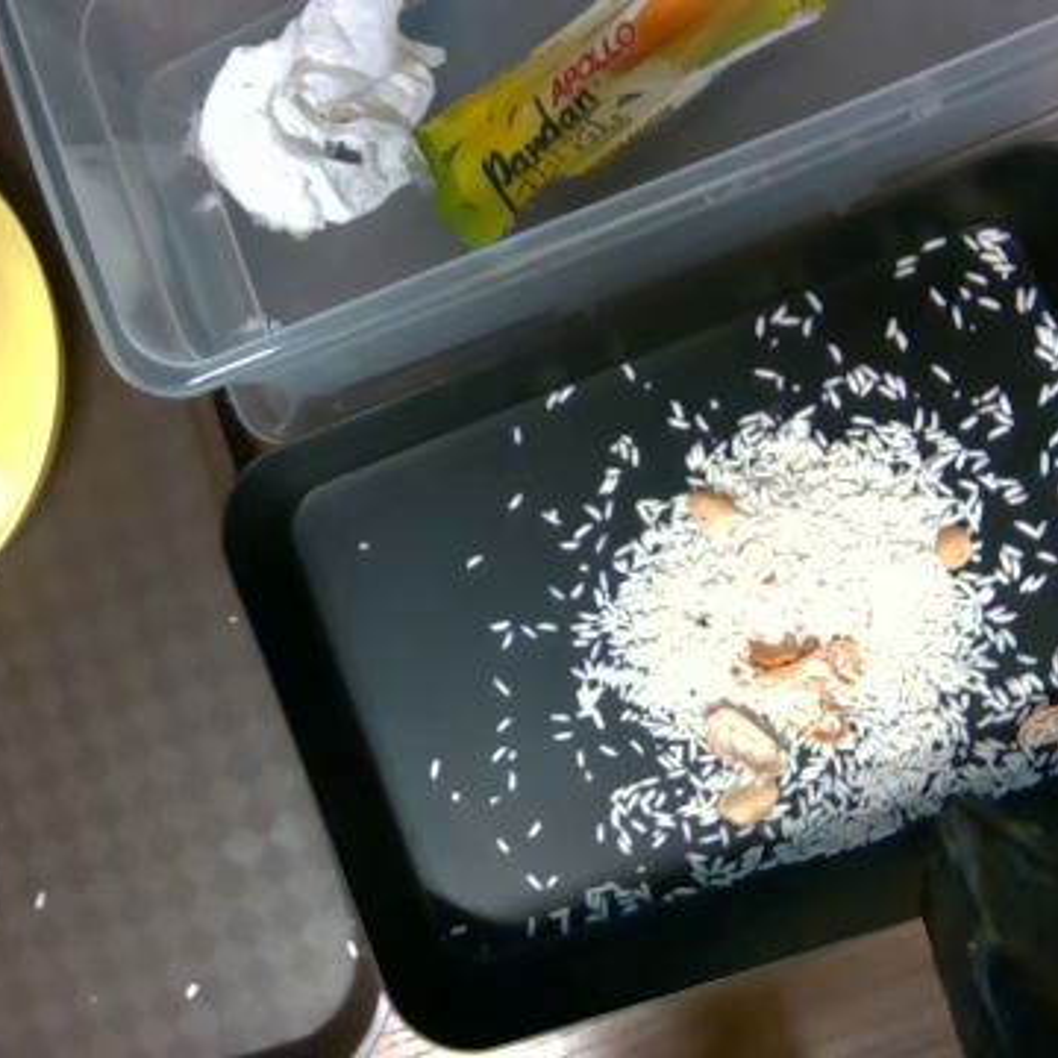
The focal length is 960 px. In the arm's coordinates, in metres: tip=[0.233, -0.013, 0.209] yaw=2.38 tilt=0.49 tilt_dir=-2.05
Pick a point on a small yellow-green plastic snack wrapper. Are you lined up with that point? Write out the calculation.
Small yellow-green plastic snack wrapper: pixel (636, 57)
Spot straight below the gripper: (540, 658)
Error right in the picture ≈ 0.029 m
Error up in the picture ≈ 0.185 m
Picture right, in the arm's axes = (cos(yaw), sin(yaw)) = (cos(2.38), sin(2.38)) = (-0.724, 0.690)
Picture up, in the arm's axes = (-sin(yaw), cos(yaw)) = (-0.690, -0.724)
Move = error right × picture right + error up × picture up = 0.029 × (-0.724, 0.690) + 0.185 × (-0.690, -0.724) = (-0.149, -0.114) m
Goal = tip + move = (0.233, -0.013) + (-0.149, -0.114) = (0.084, -0.127) m
Length of the move = √((-0.149)² + (-0.114)²) = 0.188 m
Lined up (within 0.02 m)? 0.188 ≥ 0.02, so no
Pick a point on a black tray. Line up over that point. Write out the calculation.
Black tray: pixel (486, 994)
Spot straight below the gripper: (540, 658)
Error right in the picture ≈ -0.017 m
Error up in the picture ≈ -0.104 m
Picture right, in the arm's axes = (cos(yaw), sin(yaw)) = (cos(2.38), sin(2.38)) = (-0.724, 0.690)
Picture up, in the arm's axes = (-sin(yaw), cos(yaw)) = (-0.690, -0.724)
Move = error right × picture right + error up × picture up = -0.017 × (-0.724, 0.690) + (-0.104) × (-0.690, -0.724) = (0.084, 0.064) m
Goal = tip + move = (0.233, -0.013) + (0.084, 0.064) = (0.317, 0.051) m
Length of the move = √(0.084² + 0.064²) = 0.106 m
Lined up already (within 0.02 m)? 0.106 ≥ 0.02, so no
